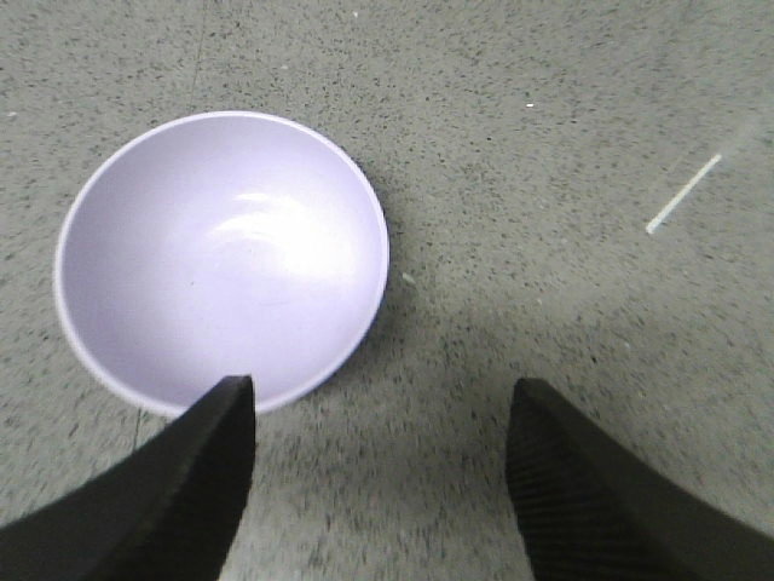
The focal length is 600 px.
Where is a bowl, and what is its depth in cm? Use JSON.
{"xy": [224, 247], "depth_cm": 29.8}
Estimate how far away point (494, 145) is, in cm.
34.0
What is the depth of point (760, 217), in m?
0.331
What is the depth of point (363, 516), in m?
0.266
